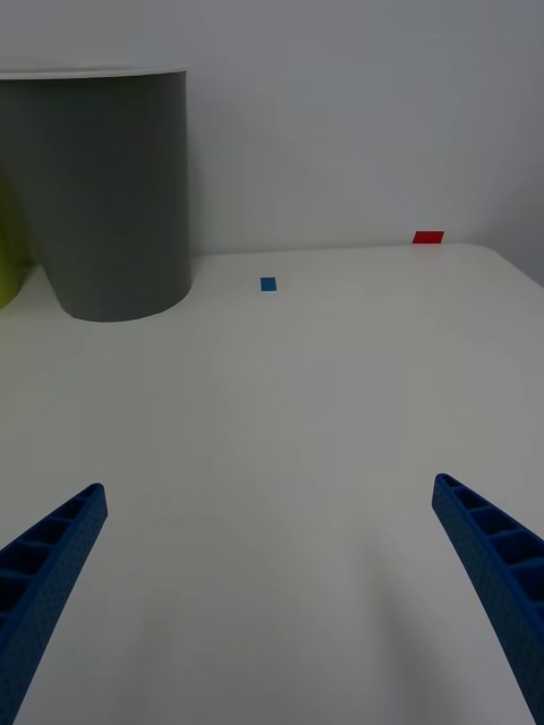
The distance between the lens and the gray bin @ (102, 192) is 16.2 inches.
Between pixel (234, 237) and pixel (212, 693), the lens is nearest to pixel (212, 693).
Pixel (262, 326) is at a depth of 18.8 inches.
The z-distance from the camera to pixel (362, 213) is 24.0 inches.
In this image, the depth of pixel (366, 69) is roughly 19.8 inches.
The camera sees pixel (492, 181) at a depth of 22.9 inches.
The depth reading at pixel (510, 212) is 23.9 inches.
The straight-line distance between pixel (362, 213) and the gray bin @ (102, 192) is 13.7 inches.
